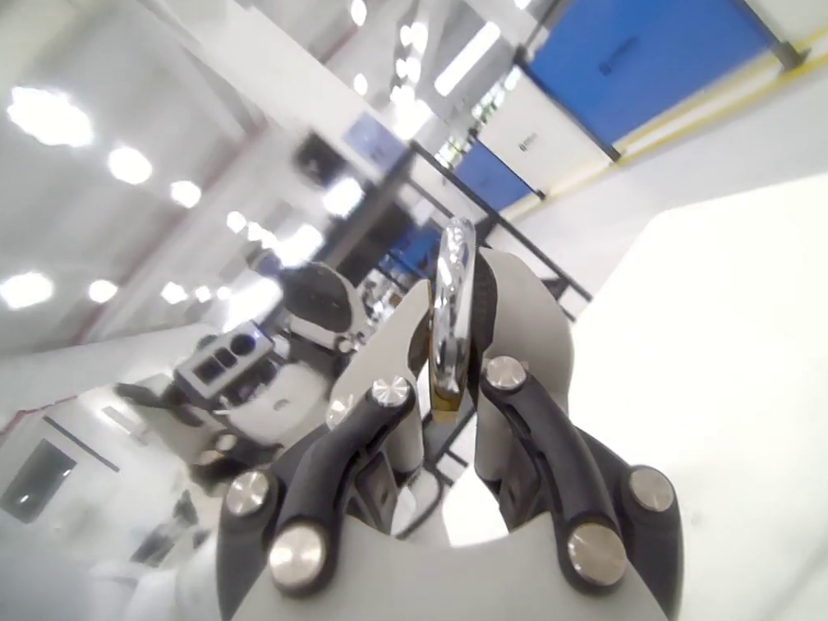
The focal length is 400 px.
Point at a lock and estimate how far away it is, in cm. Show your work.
Position in the image: (450, 342)
Opposite edges: (431, 317), (471, 320)
Apparent size = sqrt((471 - 431)^2 + (320 - 317)^2) = 40 px
Physical size ≈ 1.0 cm
Depth = focal length * physical size / apparent size = 400 * 1.0 / 40 = 10.0 cm
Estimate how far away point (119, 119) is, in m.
3.212
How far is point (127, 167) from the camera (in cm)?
365.0
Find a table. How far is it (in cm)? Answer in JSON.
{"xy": [763, 324], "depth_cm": 34.8}
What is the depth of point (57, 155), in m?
2.932
